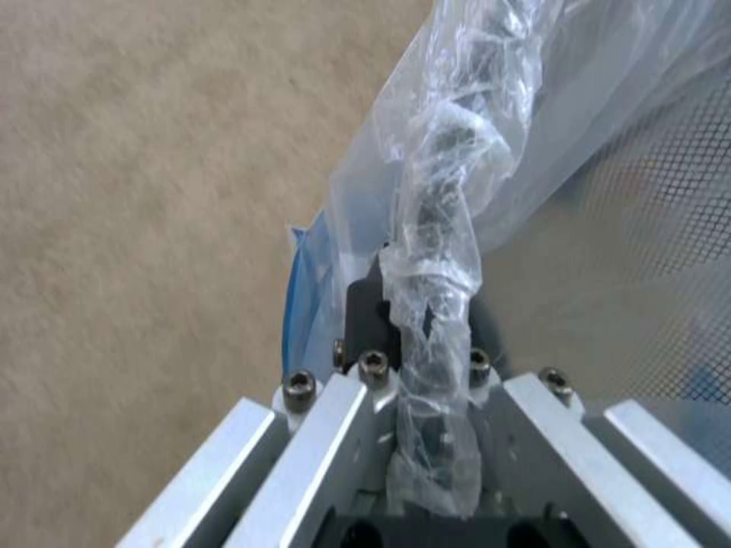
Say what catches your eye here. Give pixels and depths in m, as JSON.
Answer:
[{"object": "bag", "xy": [448, 174], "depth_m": 0.105}]

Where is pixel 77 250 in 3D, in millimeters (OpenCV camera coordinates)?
(-351, -26, 444)

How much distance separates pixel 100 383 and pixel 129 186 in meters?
0.201

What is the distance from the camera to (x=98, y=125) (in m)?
0.503

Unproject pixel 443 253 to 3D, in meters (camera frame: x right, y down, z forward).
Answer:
(0.022, -0.005, 0.105)

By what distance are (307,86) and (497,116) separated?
0.583 metres

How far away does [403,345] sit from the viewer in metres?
0.106

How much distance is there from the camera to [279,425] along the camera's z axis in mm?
85

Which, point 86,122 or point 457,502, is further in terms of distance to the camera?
point 86,122

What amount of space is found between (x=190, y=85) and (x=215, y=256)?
0.228 m

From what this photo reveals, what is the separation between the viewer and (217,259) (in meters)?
0.494

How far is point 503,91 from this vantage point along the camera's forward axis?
0.109 meters

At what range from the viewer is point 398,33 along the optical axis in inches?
29.79

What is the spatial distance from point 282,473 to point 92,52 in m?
0.673

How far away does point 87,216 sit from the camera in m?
0.460

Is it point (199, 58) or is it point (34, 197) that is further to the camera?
point (199, 58)

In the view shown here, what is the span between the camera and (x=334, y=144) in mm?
602

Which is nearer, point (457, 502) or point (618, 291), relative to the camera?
point (457, 502)
